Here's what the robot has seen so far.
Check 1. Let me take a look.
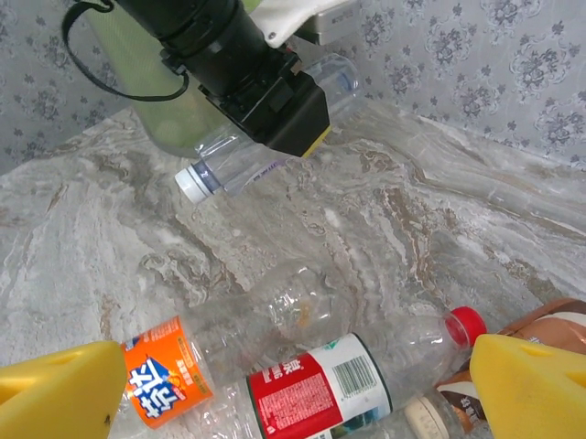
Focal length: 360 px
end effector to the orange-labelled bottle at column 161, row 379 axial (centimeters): 11.0
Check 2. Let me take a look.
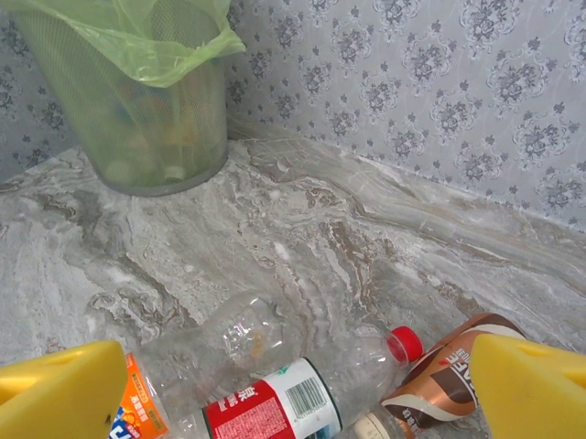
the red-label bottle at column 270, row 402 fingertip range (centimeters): 19.9
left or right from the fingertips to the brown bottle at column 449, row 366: right
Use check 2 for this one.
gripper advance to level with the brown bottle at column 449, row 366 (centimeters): 14.3
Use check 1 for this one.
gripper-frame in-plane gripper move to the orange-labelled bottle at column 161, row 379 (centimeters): left 9.5 and down 13.8
